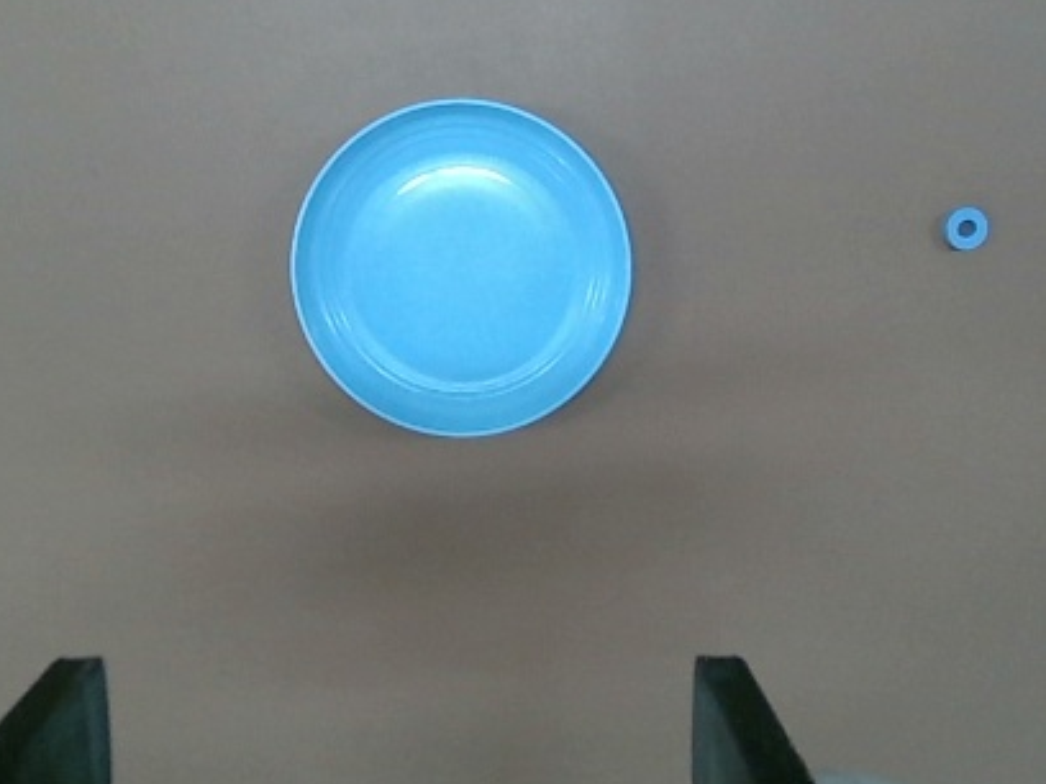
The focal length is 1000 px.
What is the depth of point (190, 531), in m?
0.62
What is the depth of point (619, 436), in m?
0.61
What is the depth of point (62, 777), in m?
0.13
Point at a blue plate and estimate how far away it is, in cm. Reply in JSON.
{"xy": [462, 242], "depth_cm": 58.9}
